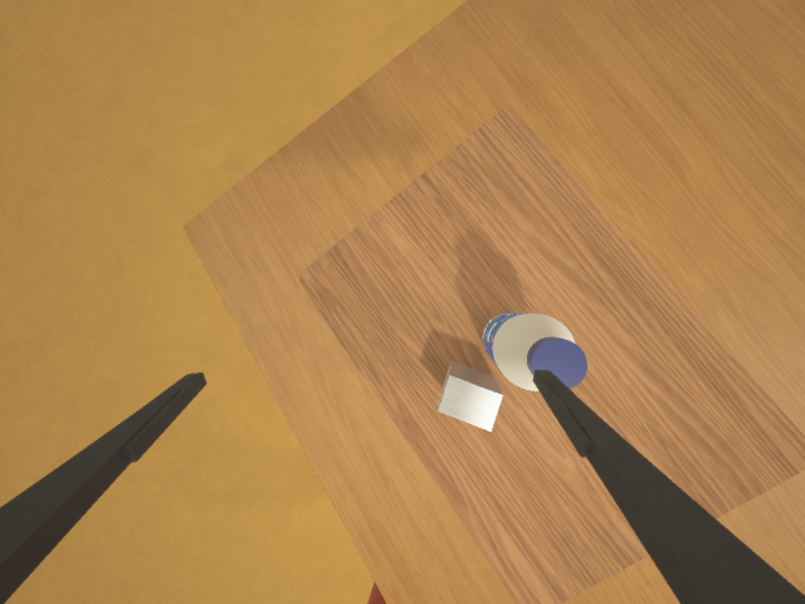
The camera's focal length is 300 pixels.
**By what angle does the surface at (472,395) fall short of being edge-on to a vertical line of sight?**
90°

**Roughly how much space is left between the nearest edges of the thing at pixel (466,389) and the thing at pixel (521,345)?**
1.8 cm

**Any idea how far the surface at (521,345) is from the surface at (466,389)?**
9.2 cm

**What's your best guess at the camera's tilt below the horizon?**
79°

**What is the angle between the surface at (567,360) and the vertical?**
90°

